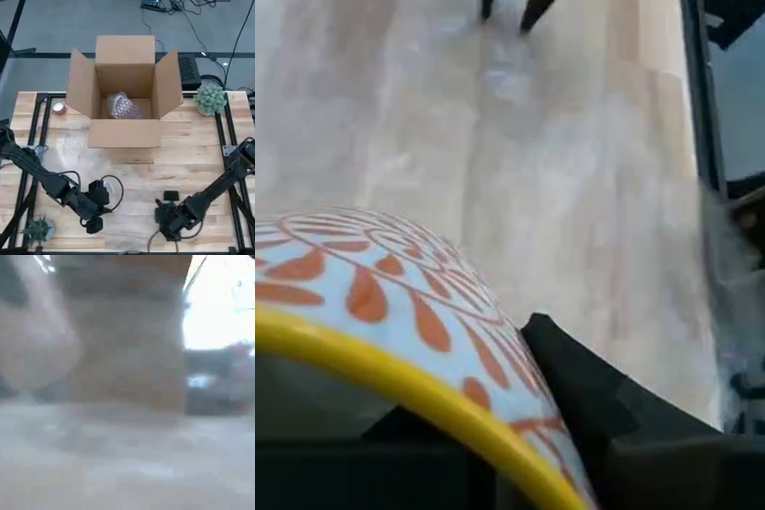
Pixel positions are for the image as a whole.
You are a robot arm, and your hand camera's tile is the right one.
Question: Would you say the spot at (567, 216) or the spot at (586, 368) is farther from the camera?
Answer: the spot at (567, 216)

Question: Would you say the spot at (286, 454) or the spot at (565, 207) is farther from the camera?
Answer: the spot at (565, 207)

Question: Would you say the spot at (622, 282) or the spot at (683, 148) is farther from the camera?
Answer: the spot at (683, 148)

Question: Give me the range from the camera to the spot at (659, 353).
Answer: approximately 24.5 cm

